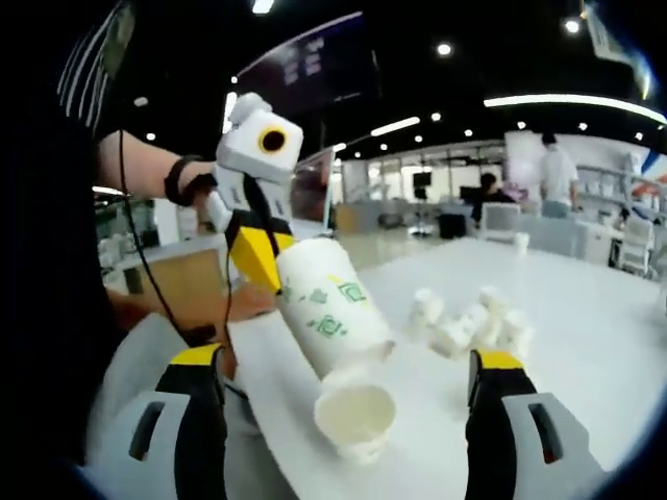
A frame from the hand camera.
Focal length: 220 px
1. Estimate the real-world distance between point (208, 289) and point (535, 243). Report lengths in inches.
88.7 inches
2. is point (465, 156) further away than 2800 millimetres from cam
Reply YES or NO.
YES
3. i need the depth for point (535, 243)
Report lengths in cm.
79.8 centimetres
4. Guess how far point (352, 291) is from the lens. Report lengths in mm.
129 millimetres
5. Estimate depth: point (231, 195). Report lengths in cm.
15.8 centimetres
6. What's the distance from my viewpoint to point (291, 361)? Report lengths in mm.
328 millimetres
